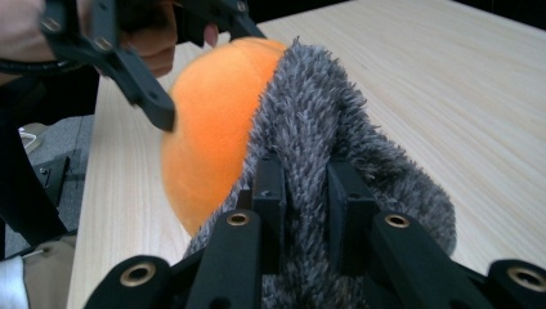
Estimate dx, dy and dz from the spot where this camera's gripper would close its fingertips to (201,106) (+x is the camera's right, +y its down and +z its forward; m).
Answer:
(-0.040, -0.030, 0.011)

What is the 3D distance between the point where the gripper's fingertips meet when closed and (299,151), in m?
0.025

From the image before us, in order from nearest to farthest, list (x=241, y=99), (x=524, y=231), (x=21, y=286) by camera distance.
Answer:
(x=241, y=99) < (x=524, y=231) < (x=21, y=286)

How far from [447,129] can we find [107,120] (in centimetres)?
37.9

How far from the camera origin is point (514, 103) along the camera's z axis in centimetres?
28.6

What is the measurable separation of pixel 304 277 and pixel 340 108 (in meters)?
0.058

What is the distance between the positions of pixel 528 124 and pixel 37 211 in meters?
0.644

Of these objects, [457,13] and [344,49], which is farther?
[457,13]

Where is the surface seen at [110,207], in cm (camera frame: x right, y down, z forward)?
(-14.3, 4.6, 24.6)

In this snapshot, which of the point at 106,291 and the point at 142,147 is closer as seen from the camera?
the point at 106,291

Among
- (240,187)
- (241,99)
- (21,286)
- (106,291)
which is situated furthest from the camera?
(21,286)

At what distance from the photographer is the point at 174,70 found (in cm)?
41.7

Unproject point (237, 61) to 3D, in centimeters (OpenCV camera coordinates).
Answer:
(-1.6, -4.3, 12.6)

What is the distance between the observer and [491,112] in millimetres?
280

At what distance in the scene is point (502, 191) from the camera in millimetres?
216

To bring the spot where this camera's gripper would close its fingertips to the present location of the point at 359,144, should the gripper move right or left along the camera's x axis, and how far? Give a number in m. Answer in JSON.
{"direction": "right", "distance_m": 0.023}

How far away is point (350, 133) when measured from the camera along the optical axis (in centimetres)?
10.1

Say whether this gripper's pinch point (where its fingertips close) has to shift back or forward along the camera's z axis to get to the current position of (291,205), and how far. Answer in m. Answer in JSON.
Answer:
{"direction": "back", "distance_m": 0.026}

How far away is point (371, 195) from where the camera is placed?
0.074 metres

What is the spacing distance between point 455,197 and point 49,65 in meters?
0.344

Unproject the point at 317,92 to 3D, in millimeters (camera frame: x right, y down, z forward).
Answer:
(15, -22, 96)

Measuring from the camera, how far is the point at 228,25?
7.06 inches

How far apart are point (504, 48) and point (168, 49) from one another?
1.371ft

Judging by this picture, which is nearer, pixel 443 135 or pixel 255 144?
pixel 255 144

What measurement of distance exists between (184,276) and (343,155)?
0.066 metres

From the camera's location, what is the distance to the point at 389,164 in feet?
0.337

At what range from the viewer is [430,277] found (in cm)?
5.1
